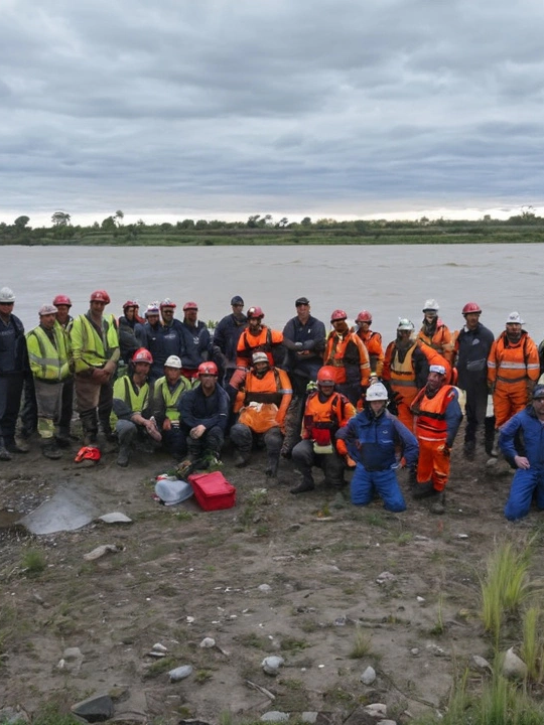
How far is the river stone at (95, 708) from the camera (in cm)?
429.9
